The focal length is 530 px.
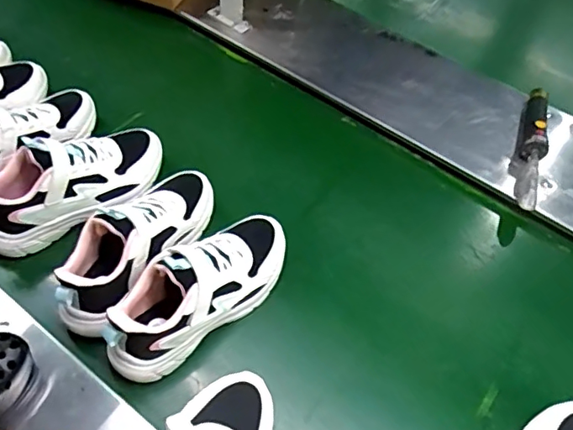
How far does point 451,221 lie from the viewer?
781mm

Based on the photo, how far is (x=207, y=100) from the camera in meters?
0.91

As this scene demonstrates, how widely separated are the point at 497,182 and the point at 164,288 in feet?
1.69

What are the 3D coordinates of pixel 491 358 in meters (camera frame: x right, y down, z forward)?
(0.257, 0.180, 0.666)

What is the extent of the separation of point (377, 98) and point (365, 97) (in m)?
0.02

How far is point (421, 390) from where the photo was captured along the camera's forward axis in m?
0.64

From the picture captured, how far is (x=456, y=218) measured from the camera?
0.78 meters

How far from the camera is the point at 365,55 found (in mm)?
959

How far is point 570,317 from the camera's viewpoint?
0.69 m

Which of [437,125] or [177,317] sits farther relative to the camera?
[437,125]

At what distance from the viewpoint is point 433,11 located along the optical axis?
2.30m

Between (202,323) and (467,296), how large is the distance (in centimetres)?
35.8

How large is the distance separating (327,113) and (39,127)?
1.478 feet

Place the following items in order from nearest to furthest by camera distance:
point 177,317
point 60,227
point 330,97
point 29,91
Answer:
point 177,317 → point 60,227 → point 29,91 → point 330,97

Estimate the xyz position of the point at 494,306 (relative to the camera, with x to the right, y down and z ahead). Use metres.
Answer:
(0.277, 0.122, 0.707)

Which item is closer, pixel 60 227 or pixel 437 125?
pixel 60 227

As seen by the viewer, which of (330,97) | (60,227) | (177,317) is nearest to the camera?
(177,317)

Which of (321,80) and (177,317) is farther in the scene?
(321,80)

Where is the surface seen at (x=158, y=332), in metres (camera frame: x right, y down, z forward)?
(-0.136, 0.125, 0.563)

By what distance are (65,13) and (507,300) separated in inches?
38.50

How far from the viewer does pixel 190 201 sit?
0.71 m

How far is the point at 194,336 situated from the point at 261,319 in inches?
3.83

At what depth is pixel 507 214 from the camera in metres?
0.79
